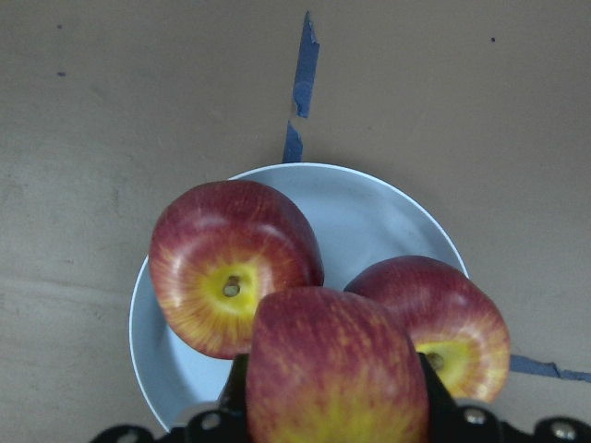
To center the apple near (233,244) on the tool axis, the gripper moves 4cm to the left and 5cm up.
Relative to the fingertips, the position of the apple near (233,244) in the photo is higher.
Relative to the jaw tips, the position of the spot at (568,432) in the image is lower.
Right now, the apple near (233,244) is 6cm from the gripper tips.
